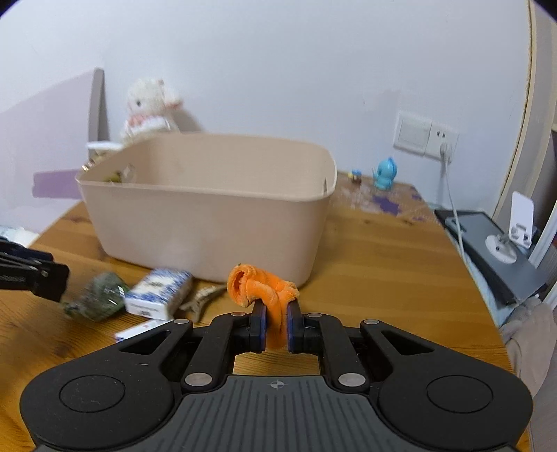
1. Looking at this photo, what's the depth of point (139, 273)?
28.8 cm
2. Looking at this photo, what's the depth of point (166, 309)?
21.4 cm
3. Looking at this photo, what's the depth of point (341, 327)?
8.8 cm
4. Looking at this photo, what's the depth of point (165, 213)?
22.1 cm
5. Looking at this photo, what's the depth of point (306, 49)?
45.5 cm
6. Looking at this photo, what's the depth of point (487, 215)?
60.6 cm
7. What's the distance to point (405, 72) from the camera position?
44.6 cm
